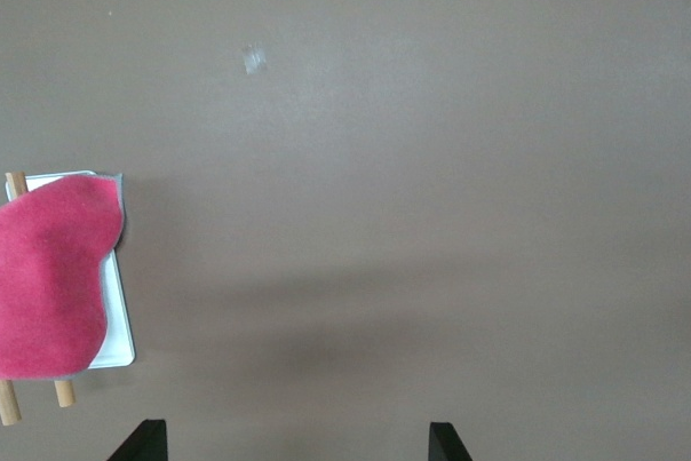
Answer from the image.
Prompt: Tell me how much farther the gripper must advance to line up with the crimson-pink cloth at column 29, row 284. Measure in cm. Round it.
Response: 25 cm.

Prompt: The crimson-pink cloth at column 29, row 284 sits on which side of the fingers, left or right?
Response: Left.

